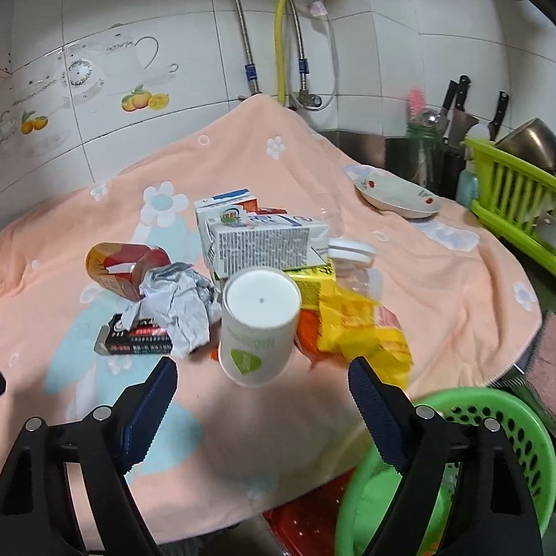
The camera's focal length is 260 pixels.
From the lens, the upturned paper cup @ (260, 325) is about 16 centimetres away.
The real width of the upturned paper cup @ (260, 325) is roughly 5 centimetres.
